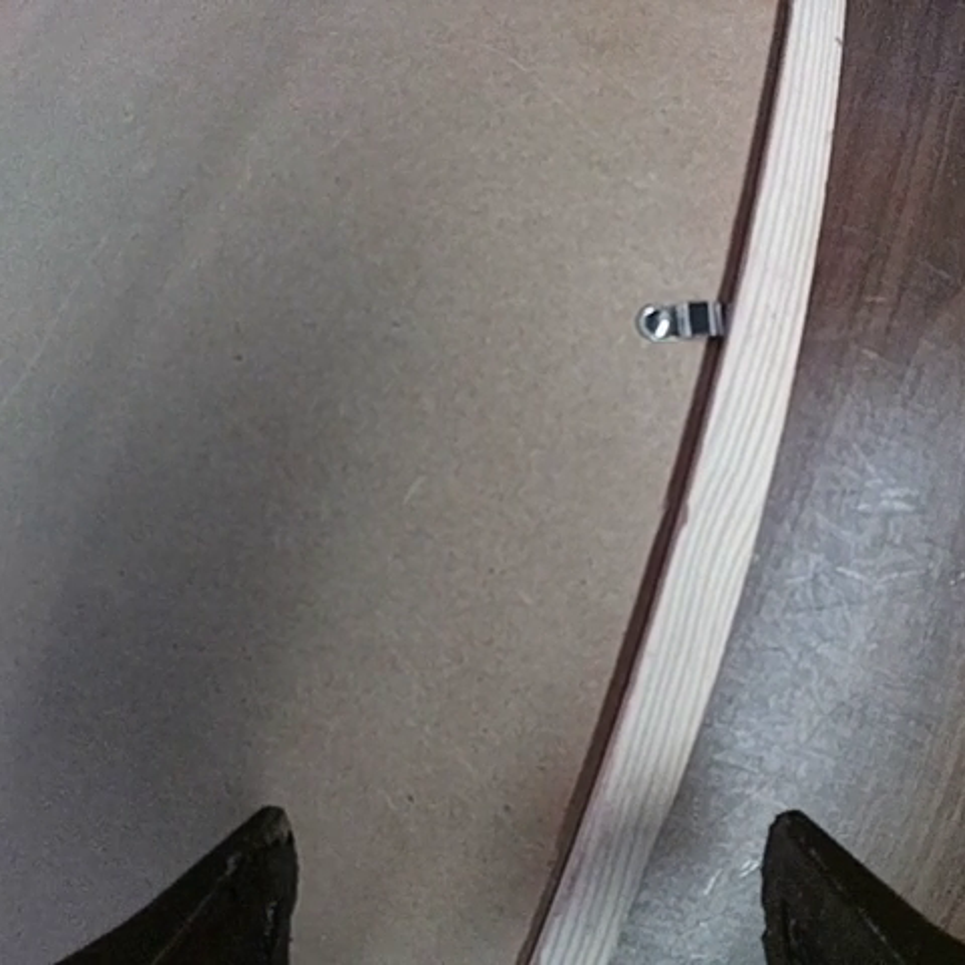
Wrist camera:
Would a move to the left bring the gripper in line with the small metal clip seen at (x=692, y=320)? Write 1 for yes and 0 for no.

0

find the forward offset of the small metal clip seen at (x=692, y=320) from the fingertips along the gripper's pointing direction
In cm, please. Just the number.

8

